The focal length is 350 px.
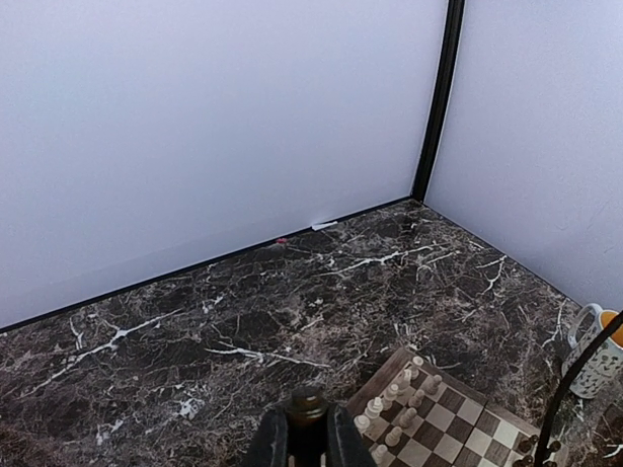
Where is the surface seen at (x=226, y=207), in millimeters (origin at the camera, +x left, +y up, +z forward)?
(151, 47, 603)

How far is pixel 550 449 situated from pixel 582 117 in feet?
2.046

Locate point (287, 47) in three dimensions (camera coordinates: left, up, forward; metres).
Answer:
(0.038, 0.307, 0.518)

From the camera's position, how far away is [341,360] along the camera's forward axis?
0.452 meters

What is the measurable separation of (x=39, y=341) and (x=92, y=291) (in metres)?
0.134

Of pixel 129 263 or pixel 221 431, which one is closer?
pixel 221 431

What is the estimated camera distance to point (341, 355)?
46.0cm

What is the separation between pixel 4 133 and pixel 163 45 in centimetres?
24.9

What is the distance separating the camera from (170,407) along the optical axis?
35.8 cm

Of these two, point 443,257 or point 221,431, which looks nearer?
point 221,431

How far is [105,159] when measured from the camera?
1.410 ft

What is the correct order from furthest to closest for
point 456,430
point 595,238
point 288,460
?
point 595,238, point 456,430, point 288,460

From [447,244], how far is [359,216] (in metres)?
0.209

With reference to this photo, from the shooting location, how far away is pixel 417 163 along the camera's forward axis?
0.908 meters

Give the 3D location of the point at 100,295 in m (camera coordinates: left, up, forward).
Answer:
(0.360, -0.105, 0.513)

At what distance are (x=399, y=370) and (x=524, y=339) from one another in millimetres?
261

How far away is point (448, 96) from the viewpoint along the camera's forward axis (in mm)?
806

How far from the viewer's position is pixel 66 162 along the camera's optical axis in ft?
1.289

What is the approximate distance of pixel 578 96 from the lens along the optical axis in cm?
53.6

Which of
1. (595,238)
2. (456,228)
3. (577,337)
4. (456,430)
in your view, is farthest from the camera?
(456,228)

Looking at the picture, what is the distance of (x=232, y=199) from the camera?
60.2cm

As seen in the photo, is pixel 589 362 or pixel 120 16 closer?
pixel 120 16

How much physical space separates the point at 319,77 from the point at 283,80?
7.8cm
